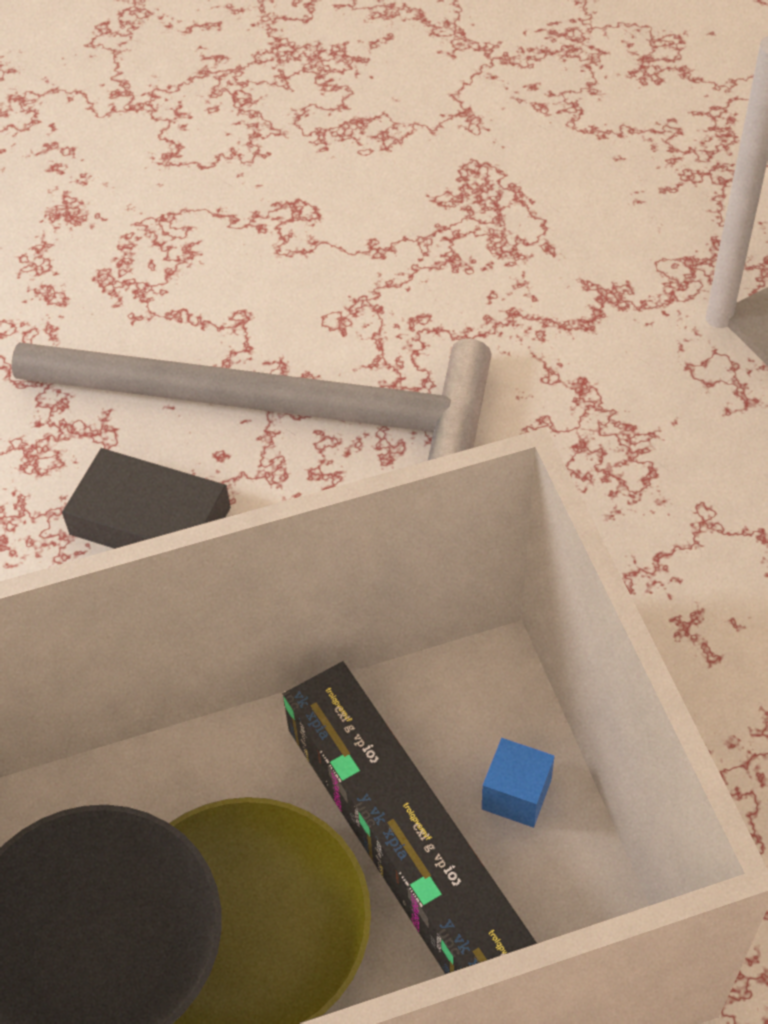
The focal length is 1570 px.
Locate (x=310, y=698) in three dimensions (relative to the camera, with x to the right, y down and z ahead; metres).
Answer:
(-0.040, 0.101, 0.854)

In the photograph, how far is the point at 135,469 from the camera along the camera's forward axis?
0.976m

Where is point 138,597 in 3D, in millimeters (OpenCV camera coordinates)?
(-123, 43, 788)

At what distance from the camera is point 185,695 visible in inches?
34.50

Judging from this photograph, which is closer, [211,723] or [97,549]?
[211,723]

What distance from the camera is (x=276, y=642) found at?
2.831 ft

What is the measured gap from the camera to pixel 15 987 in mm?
762

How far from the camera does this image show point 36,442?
3.359ft

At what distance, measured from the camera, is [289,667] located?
0.888 meters

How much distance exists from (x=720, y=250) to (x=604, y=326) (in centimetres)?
9.6

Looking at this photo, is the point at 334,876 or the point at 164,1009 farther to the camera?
the point at 334,876

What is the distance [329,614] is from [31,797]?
0.196 meters

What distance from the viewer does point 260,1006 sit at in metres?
0.797

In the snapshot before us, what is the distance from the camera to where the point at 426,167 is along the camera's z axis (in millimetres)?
1163

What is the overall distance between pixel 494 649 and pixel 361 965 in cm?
20.2

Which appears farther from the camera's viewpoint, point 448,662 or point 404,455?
point 404,455

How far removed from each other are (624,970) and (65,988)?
27.8cm
